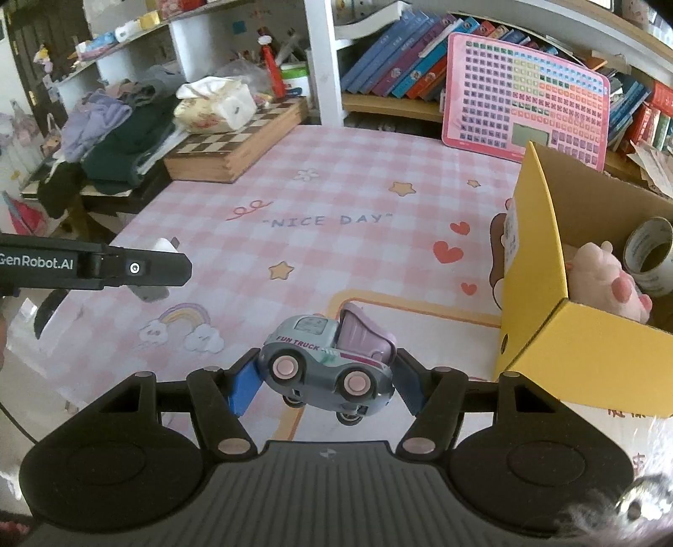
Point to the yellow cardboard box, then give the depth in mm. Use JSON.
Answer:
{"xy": [536, 269], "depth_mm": 189}

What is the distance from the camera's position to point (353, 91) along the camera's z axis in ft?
1.894

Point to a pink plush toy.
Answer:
(602,278)

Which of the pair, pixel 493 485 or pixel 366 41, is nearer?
pixel 493 485

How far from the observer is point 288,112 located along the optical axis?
54.6 cm

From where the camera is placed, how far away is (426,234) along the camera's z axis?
13.57 inches

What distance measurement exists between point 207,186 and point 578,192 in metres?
0.519

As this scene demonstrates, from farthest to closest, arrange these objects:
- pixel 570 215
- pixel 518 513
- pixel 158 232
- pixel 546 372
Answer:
pixel 158 232 → pixel 570 215 → pixel 546 372 → pixel 518 513

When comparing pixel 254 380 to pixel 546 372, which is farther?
pixel 546 372

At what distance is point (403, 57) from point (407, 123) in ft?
0.457

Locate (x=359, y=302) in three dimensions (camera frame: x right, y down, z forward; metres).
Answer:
(0.033, 0.021, 0.294)

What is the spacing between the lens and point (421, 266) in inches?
12.39

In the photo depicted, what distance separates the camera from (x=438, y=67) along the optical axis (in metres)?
0.472

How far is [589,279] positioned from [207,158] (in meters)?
0.520

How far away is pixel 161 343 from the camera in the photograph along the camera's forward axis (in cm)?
28.4

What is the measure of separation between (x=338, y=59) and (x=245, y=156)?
27.4cm

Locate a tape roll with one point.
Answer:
(650, 255)

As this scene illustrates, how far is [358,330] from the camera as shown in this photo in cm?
13.0

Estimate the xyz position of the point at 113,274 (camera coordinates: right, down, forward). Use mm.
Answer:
(-88, -3, 112)

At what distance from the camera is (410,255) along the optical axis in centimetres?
32.5
